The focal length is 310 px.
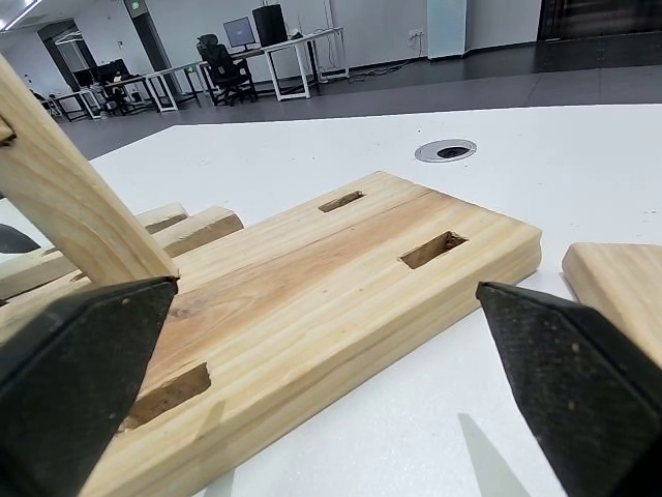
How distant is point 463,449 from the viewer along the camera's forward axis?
0.359ft

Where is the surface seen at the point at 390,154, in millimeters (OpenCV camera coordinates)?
(66, -121, 340)

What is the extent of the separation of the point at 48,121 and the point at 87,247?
0.051m

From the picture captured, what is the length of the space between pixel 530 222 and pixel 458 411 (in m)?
0.142

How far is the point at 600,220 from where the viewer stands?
191mm

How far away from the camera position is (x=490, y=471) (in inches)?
4.04

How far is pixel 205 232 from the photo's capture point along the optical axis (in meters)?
0.243

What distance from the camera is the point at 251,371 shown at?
12.1 centimetres

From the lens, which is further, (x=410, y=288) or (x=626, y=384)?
(x=410, y=288)

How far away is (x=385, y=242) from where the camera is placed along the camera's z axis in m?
0.172

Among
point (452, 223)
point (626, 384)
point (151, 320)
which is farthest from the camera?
point (452, 223)

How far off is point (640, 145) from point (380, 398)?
11.97 inches

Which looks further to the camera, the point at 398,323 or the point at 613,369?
the point at 398,323

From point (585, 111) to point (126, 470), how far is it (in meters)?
0.463

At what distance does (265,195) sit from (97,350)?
0.903 ft

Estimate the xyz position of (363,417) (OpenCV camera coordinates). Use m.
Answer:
(0.013, 0.059, 0.123)

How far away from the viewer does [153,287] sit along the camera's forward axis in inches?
3.41

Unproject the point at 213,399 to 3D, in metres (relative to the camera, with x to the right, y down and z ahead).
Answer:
(-0.043, 0.049, 0.116)

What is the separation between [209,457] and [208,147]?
52.5 centimetres

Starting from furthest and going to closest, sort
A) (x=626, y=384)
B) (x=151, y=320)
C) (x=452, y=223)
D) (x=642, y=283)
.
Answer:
(x=452, y=223)
(x=642, y=283)
(x=151, y=320)
(x=626, y=384)

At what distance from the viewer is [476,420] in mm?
116

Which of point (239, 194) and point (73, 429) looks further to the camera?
point (239, 194)

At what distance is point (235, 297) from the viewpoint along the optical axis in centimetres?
15.8
